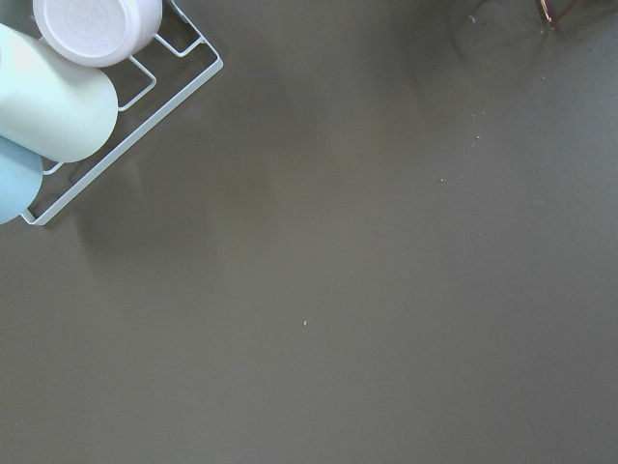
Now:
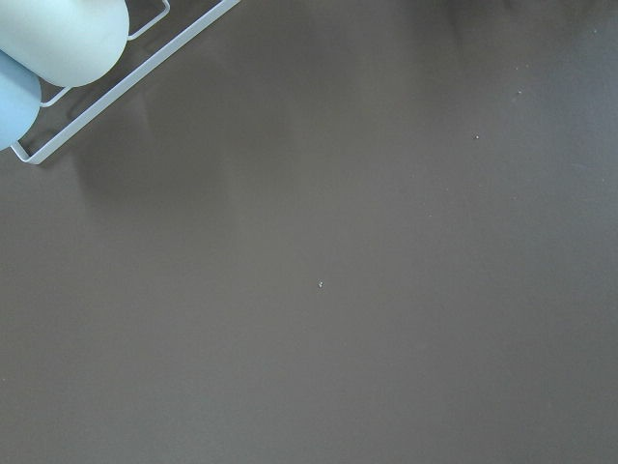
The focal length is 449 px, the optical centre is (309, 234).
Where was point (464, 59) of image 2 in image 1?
[425, 110]
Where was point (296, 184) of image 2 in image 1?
[278, 231]
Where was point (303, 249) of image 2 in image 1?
[287, 292]
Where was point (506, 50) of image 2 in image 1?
[463, 100]
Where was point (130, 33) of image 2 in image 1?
[121, 105]
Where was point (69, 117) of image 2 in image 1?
[70, 181]
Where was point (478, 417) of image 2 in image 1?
[459, 443]
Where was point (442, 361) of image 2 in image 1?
[422, 390]
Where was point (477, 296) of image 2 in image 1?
[451, 328]
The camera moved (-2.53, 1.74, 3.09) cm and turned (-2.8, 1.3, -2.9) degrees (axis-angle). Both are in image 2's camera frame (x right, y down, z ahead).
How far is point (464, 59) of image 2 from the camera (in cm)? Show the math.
Match in image 1: (425, 110)
Lens distortion: small
Corrected for the turn = (425, 110) rotated by (2.8, -1.3, 2.9) degrees = (423, 93)
Disparity in x = 423 − 464 = -41 px
Pixels from centre = 423 − 309 = 114 px
Depth = (focal length × move right − pixels from centre × move ahead) ÷ disparity = (449 × (-2.53) − 114 × 3.09) ÷ (-41) = (-1135.97 − 352.26) ÷ (-41) = -1488.23 ÷ (-41) = 36.3 cm
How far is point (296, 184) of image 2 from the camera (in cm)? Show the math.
Match in image 1: (278, 231)
Lens distortion: small
Corrected for the turn = (278, 231) rotated by (2.8, -1.3, 2.9) degrees = (268, 207)
Disparity in x = 268 − 296 = -28 px
Pixels from centre = 268 − 309 = -41 px
Depth = (focal length × move right − pixels from centre × move ahead) ÷ disparity = (449 × (-2.53) − (-41) × 3.09) ÷ (-28) = (-1135.97 − (-126.69)) ÷ (-28) = -1009.28 ÷ (-28) = 36.0 cm
